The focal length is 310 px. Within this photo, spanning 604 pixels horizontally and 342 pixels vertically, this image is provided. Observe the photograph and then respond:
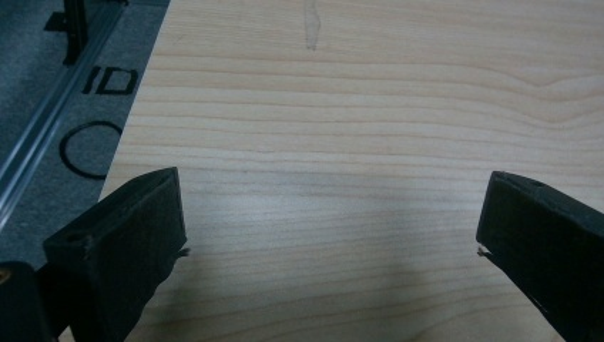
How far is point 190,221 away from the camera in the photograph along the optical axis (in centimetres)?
11.6

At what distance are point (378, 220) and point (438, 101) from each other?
0.077 meters

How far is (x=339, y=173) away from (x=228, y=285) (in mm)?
61

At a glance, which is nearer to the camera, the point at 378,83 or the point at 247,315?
the point at 247,315

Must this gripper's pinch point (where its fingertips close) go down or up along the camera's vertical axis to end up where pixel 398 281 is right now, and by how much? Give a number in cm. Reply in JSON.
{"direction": "down", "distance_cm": 3.2}

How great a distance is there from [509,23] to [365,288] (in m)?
0.194

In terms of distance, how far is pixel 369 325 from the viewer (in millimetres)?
102

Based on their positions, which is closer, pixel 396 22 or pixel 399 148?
pixel 399 148

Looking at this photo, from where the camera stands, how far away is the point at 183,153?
0.427ft

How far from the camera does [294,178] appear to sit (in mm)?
128

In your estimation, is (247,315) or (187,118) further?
(187,118)

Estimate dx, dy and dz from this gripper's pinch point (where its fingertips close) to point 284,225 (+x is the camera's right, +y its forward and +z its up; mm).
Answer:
(-16, 4, -13)

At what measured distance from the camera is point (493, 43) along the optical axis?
184 mm

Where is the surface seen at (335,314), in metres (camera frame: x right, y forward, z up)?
(0.011, 0.103, -0.048)

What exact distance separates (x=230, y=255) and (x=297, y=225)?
0.087ft

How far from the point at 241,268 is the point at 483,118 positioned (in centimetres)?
13.2

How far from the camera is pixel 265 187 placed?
0.125m

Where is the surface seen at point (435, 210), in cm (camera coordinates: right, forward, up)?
(5.4, 12.5, -1.6)

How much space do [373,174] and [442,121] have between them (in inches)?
1.93

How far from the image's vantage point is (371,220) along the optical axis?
0.120 metres

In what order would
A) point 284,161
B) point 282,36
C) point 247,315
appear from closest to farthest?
point 247,315
point 284,161
point 282,36

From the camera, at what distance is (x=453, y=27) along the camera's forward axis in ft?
0.619

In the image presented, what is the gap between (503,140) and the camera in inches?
5.64

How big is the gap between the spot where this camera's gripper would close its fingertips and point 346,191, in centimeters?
1.5

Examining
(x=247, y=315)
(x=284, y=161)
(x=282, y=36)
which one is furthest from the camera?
(x=282, y=36)

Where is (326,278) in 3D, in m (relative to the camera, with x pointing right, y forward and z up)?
(0.009, 0.108, -0.038)

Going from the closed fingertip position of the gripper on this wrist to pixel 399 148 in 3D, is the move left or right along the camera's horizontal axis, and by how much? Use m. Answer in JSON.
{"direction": "right", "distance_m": 0.034}
